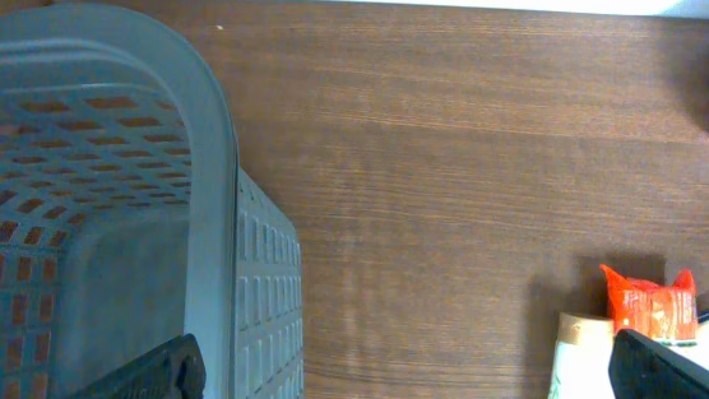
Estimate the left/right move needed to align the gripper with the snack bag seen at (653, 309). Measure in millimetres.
Estimate: 222 mm right.

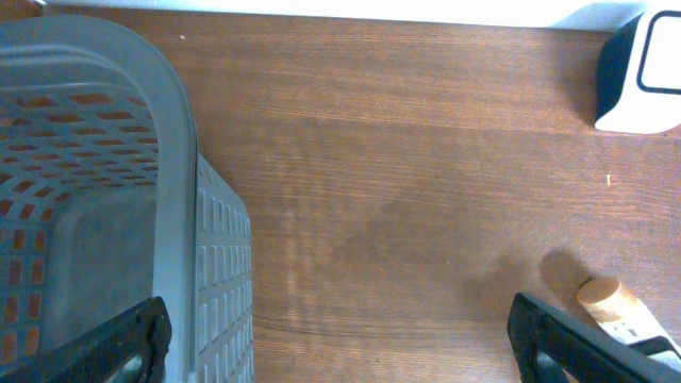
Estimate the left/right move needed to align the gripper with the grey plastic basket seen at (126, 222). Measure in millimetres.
Estimate: 271 mm left.

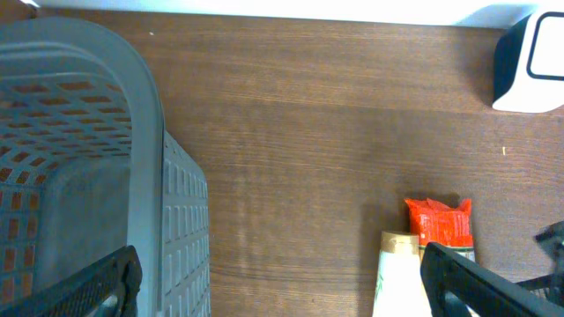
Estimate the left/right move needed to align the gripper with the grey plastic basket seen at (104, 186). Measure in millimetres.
Estimate: 271 mm left.

